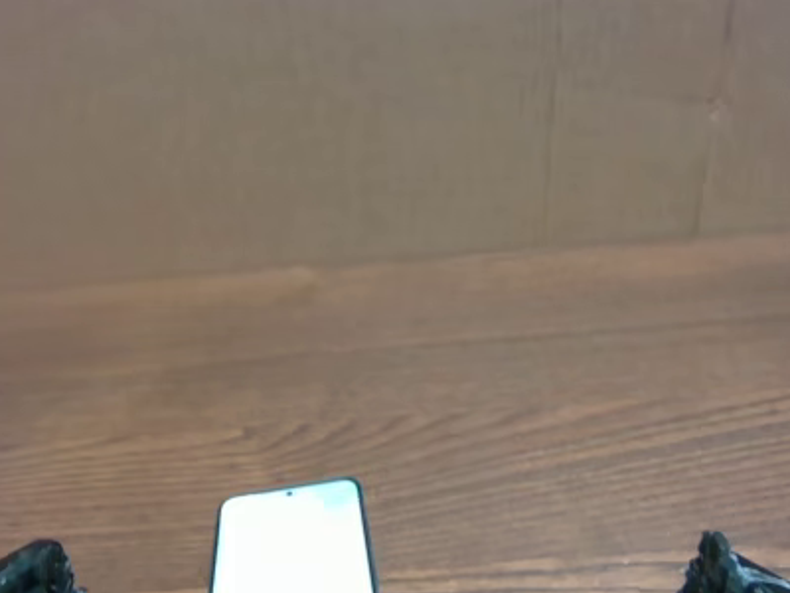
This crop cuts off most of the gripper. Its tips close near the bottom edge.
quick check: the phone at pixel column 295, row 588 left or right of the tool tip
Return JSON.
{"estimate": "left"}
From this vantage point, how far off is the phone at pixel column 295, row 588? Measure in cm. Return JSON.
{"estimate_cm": 28.7}
